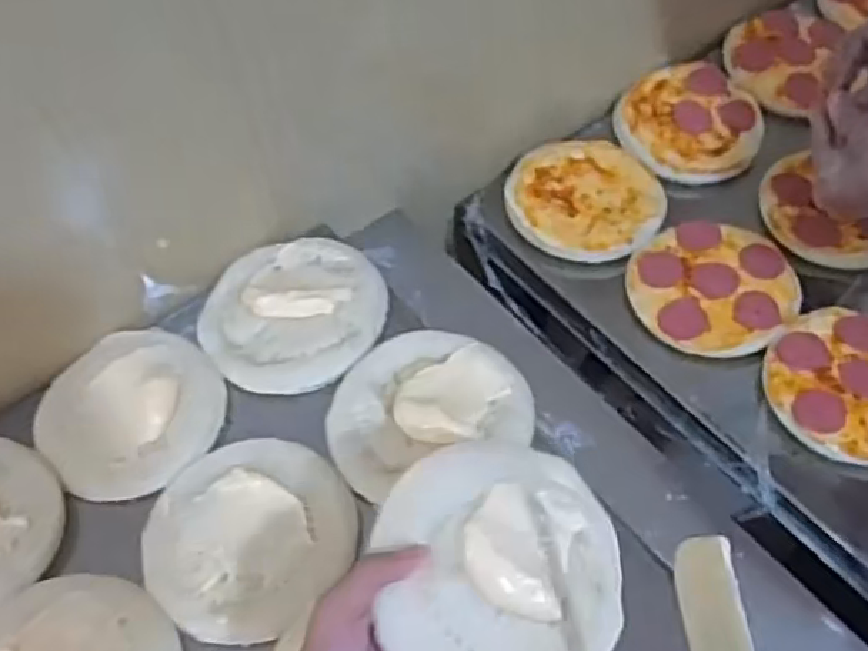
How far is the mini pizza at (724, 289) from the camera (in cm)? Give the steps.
Opposite edges: (625, 289), (801, 289)
True size ≈ 15.9 cm
Size in pixels = 801 − 625 = 176 px
Focal length ≈ 900 px
Depth = focal length × true size / size in pixels = 900 × 15.9 / 176 = 81.3 cm
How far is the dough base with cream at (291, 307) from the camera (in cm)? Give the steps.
Opposite edges: (198, 317), (387, 316)
True size ≈ 15.2 cm
Size in pixels = √((387 − 198)² + (317 − 316)²) = 189 px
Depth = focal length × true size / size in pixels = 900 × 15.2 / 189 = 72.4 cm
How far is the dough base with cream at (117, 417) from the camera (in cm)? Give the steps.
Opposite edges: (56, 475), (204, 353)
True size ≈ 14.7 cm
Size in pixels = √((204 − 56)² + (475 − 353)²) = 192 px
Depth = focal length × true size / size in pixels = 900 × 14.7 / 192 = 68.9 cm
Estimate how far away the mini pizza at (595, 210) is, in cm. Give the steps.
Opposite edges: (504, 202), (667, 203)
True size ≈ 15.7 cm
Size in pixels = √((667 − 504)² + (203 − 202)²) = 163 px
Depth = focal length × true size / size in pixels = 900 × 15.7 / 163 = 86.7 cm
